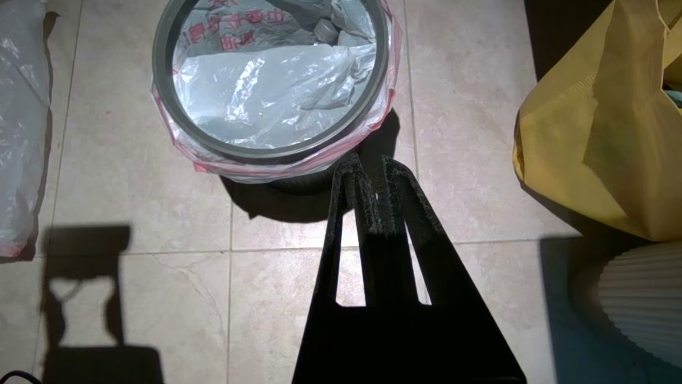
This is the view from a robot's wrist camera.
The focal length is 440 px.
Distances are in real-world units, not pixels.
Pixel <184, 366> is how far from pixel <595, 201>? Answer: Approx. 62.9 centimetres.
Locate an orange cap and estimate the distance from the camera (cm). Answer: Not in view.
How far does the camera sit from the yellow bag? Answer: Approx. 52.0 centimetres.
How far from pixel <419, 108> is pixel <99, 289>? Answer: Approx. 59.1 centimetres.
